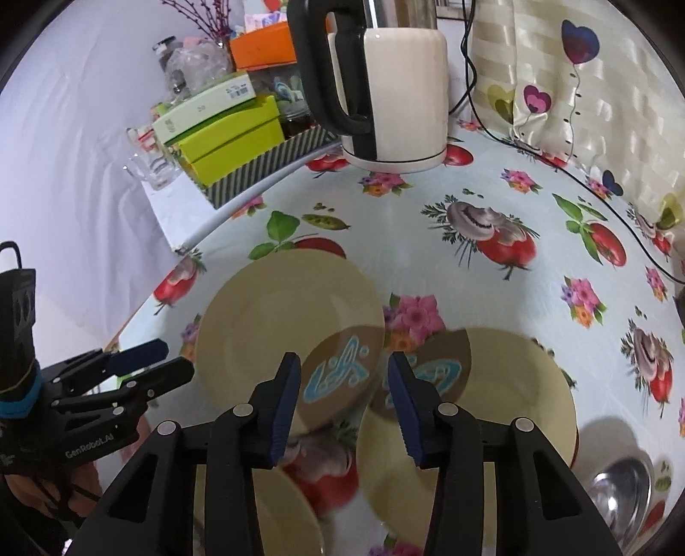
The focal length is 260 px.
Straight-line distance, the spot at [291, 183] to the flowered tablecloth near [492, 193]: 24.4cm.
The camera's distance to the flowered tablecloth near [492, 193] comes out to 24.9cm.
The camera's distance to the spot at [319, 317] comes out to 19.3cm.
The straight-line distance between the spot at [434, 431] and the spot at [319, 317] is 13.6cm.
Of the spot at [434, 431] and the spot at [291, 183], the one in front from the camera's view is the spot at [434, 431].
Of the two, the spot at [215, 250] and the spot at [195, 220], the farther is the spot at [195, 220].
